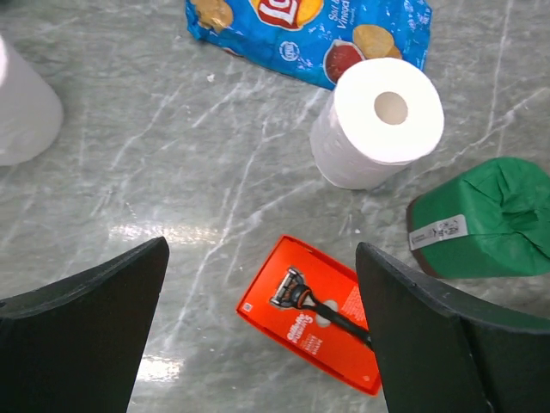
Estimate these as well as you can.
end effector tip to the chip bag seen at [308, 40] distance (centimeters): 34
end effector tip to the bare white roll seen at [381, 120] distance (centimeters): 22
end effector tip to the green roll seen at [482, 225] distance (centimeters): 24
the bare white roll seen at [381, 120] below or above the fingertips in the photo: above
